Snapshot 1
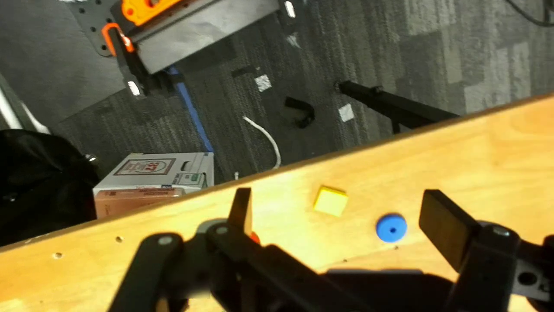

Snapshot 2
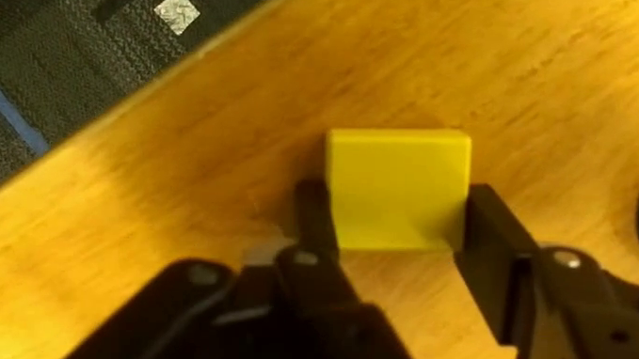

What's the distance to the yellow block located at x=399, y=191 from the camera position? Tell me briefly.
Around 15.8 cm.

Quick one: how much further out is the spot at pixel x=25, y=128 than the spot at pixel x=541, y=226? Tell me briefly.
Looks like 83.5 cm.

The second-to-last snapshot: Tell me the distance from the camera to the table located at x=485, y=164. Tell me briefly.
37.1 cm.

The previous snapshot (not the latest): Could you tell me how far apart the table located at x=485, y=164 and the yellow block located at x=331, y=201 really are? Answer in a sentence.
It comes to 18.5 cm.

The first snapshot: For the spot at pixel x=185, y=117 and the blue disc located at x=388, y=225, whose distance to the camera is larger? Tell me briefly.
The spot at pixel x=185, y=117, by depth.

